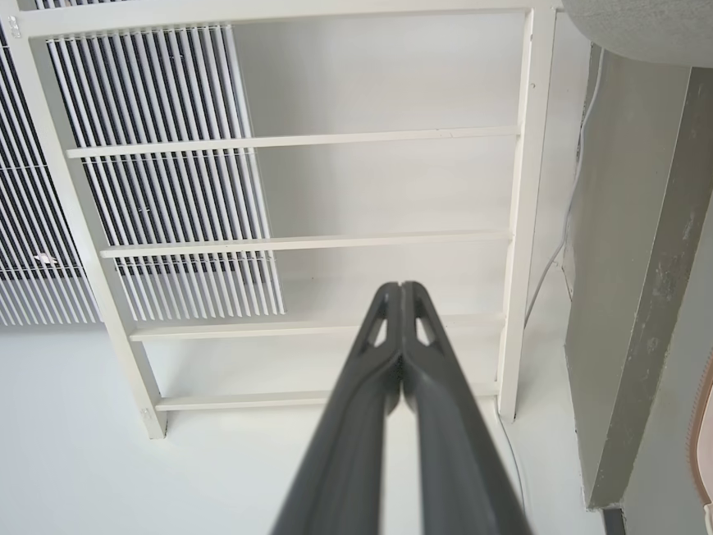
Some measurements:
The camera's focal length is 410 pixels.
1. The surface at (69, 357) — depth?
1.118 meters
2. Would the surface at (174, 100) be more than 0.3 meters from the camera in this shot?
Yes
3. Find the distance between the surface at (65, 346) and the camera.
1.131 meters
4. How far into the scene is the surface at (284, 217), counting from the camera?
1.032 meters
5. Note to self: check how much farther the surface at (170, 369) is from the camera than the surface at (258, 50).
0.177 meters
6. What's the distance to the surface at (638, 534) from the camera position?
0.780 meters
